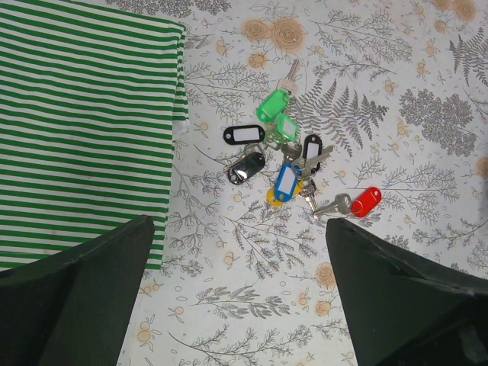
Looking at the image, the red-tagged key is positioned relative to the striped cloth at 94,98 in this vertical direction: down.
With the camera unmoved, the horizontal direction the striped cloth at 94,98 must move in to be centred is right.
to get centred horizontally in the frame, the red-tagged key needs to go left.
